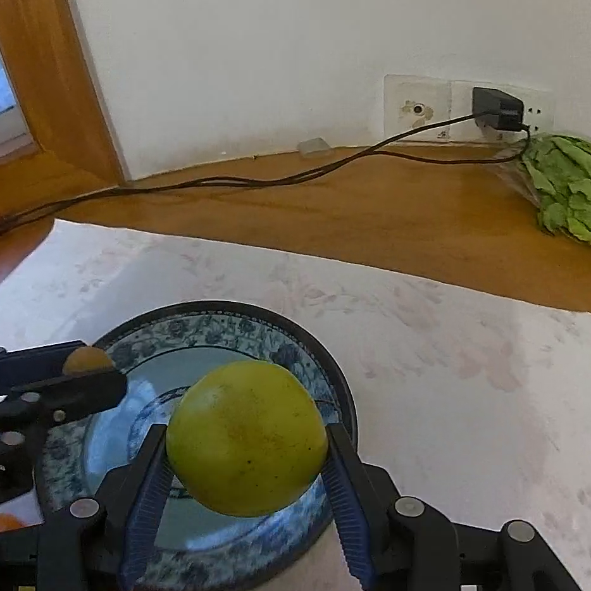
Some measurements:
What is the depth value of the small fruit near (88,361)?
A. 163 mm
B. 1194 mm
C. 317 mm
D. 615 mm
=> A. 163 mm
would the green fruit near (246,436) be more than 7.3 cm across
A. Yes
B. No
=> B. No
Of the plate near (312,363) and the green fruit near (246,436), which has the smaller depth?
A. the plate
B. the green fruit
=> B. the green fruit
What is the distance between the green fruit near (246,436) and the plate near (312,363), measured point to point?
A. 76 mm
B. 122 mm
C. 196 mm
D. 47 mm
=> B. 122 mm
